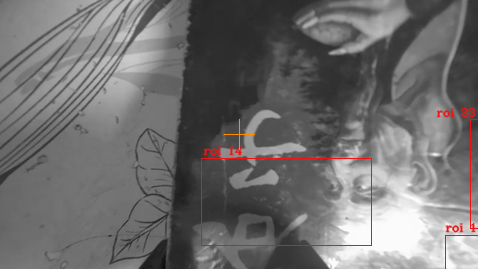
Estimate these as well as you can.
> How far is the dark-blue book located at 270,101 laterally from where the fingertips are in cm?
1.6 cm to the right.
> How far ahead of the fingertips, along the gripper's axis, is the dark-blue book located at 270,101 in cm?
2.0 cm.
